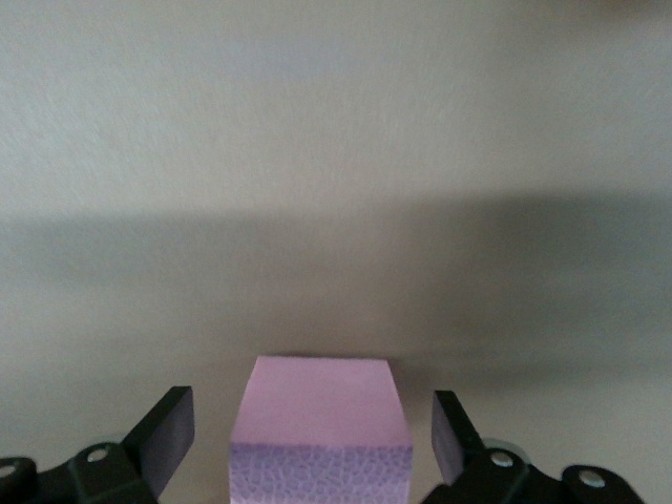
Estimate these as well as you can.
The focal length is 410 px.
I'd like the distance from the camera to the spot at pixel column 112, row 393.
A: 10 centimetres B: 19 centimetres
B
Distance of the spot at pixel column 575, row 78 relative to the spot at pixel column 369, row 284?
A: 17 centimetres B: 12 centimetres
B
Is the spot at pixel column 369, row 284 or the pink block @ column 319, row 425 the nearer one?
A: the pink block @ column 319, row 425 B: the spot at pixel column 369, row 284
A
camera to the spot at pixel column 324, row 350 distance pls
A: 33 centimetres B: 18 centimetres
B
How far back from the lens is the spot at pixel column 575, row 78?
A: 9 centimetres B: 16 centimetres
B
